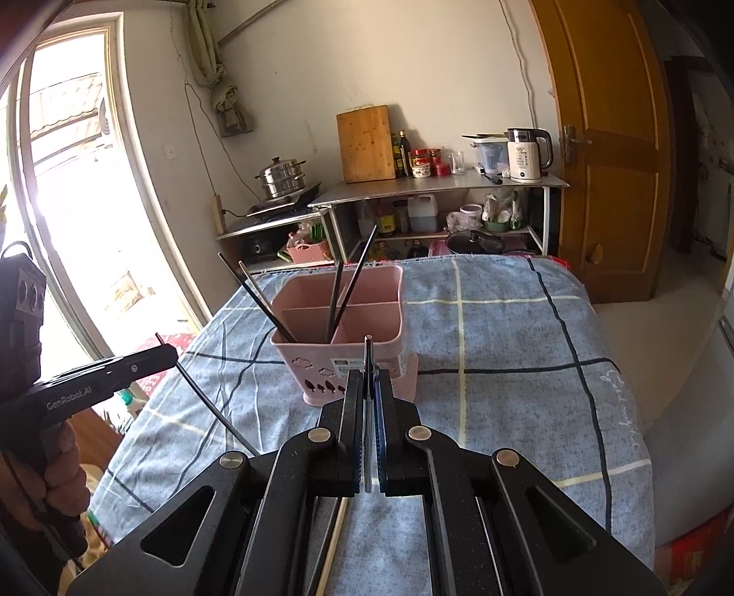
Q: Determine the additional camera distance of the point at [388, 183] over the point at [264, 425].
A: 102.0 cm
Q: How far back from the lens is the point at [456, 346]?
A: 37.8 cm
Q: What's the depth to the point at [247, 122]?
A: 146.0 cm
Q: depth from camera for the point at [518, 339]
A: 35.4 cm
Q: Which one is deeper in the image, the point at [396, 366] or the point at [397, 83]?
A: the point at [397, 83]
